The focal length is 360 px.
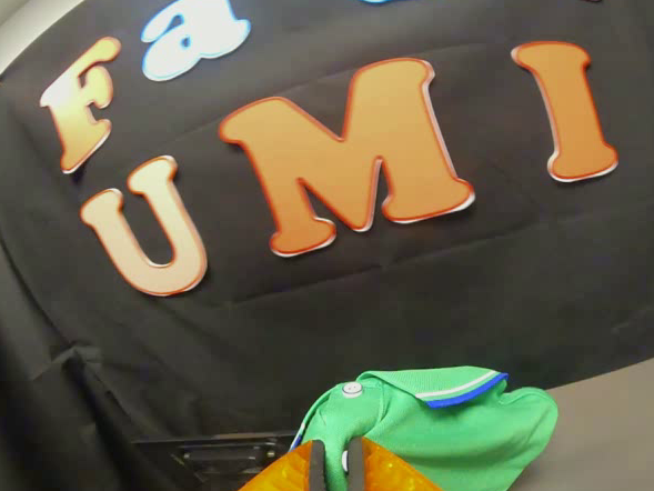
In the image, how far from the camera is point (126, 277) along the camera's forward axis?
0.731m

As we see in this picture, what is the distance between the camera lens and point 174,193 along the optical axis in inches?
25.18

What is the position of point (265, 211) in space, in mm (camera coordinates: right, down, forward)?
(-107, -70, 624)

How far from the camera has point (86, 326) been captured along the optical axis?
0.786 meters

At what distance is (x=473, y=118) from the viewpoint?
1.679 feet

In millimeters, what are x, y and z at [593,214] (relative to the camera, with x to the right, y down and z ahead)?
(481, -83, 517)

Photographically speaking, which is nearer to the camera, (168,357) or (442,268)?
(442,268)

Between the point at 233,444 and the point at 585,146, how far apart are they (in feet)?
2.670

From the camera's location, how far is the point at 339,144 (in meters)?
0.563

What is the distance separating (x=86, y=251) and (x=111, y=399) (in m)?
0.491

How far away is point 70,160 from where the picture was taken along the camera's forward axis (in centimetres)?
65.2

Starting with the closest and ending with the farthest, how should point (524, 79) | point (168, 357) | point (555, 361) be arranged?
point (524, 79) < point (555, 361) < point (168, 357)

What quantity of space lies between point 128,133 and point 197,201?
0.237 meters

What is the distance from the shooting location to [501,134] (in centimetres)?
51.1

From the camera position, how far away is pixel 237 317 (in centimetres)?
71.7

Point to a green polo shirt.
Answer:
(460,433)

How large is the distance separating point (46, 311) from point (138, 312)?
1.058 ft
